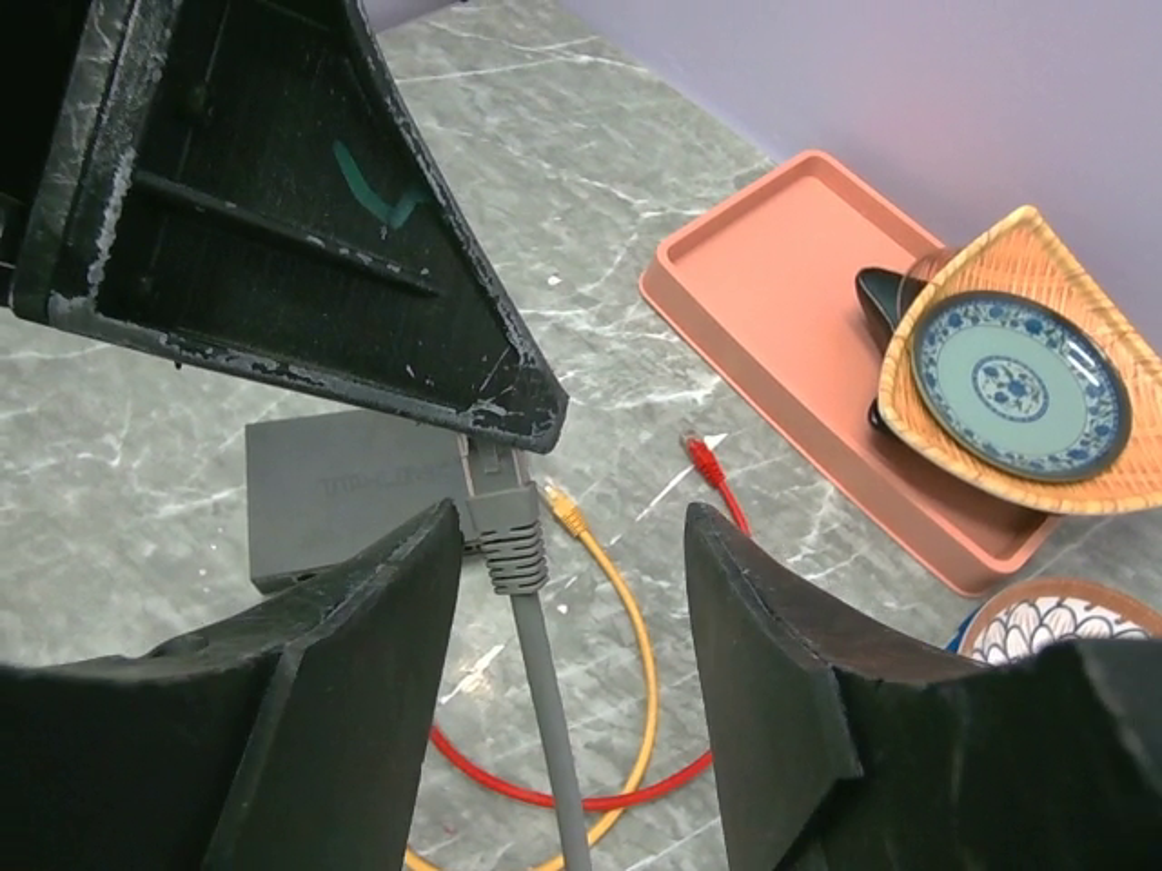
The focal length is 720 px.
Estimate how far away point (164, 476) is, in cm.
43.1
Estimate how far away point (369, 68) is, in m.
0.12
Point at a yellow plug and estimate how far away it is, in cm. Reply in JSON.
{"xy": [567, 512], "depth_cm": 45.0}
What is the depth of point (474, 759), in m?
0.38
